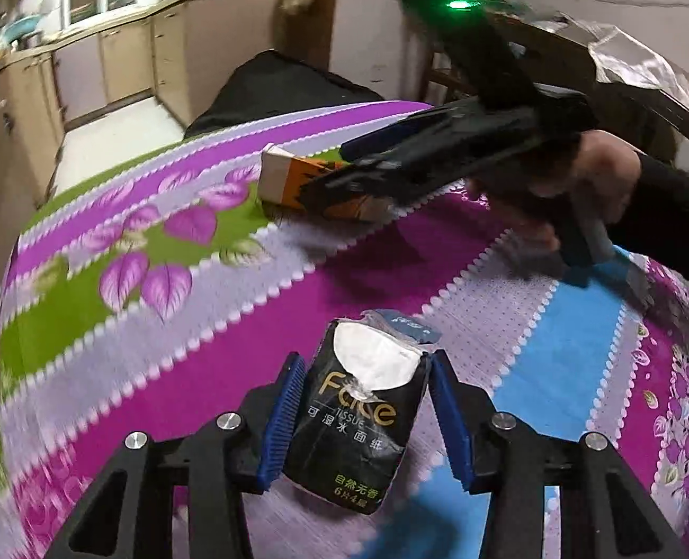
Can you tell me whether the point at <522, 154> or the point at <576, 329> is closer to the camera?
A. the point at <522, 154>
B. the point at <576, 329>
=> A. the point at <522, 154>
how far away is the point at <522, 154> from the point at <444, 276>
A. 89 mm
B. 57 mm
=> A. 89 mm
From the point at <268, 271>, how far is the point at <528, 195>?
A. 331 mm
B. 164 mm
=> B. 164 mm
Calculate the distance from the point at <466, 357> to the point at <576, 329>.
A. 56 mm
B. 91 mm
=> B. 91 mm
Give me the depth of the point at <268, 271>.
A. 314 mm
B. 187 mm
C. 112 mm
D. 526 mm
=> B. 187 mm
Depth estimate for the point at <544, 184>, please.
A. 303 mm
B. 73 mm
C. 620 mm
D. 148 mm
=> D. 148 mm
